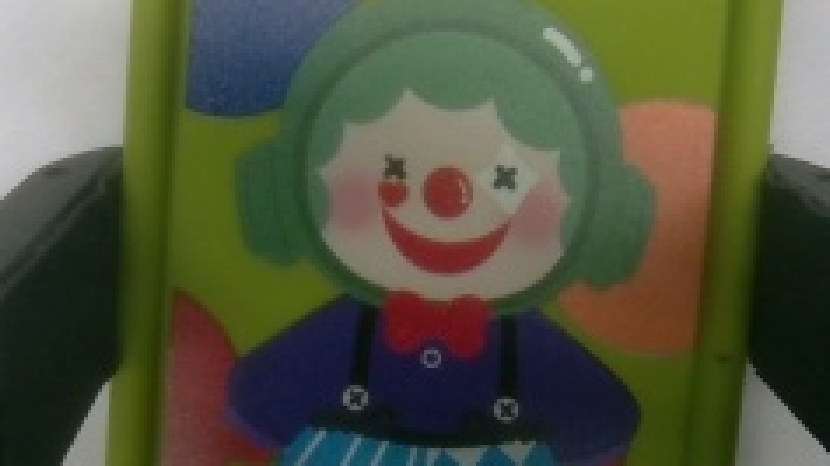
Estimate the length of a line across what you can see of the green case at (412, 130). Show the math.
True size ≈ 6.8 cm
Opposite edges: (131, 115), (764, 150)
Size in pixels = sqrt((764 - 131)^2 + (150 - 115)^2) = 634 px
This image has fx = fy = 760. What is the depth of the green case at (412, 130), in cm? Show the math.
Distance from the camera = focal length * true size / size in pixels = 760 * 6.8 / 634 = 8.2 cm
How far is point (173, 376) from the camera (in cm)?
8.5
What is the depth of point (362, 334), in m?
0.083
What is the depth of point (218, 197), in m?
0.083
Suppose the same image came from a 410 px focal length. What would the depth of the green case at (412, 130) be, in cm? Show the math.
Distance from the camera = focal length * true size / size in pixels = 410 * 6.8 / 634 = 4.4 cm
